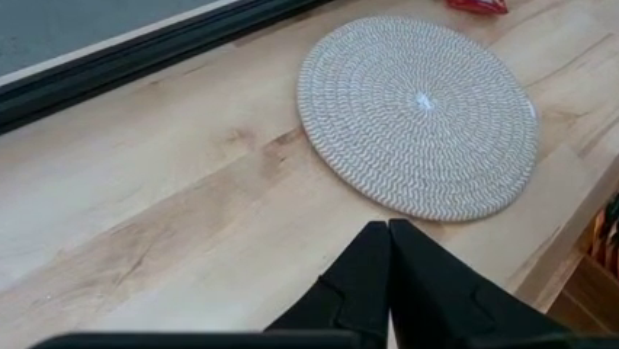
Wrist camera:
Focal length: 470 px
Q1. Which object lies further away from the lens, the surface at column 140, row 3 or the surface at column 204, row 211?
A1. The surface at column 140, row 3

Q2. At what distance from the camera does the surface at column 50, row 198 appear? Round it.
A2. Approx. 0.29 meters

Q3. How far is the surface at column 266, row 284 from me, looking through this camera? Round it.
A3. Approx. 0.28 meters

Q4. Can you measure the surface at column 266, row 284 to the surface at column 50, row 198? Round it.
A4. Approx. 0.14 meters

Q5. I'm wondering how far the surface at column 140, row 3 is from the surface at column 204, row 211. Round it.
A5. Approx. 1.45 meters

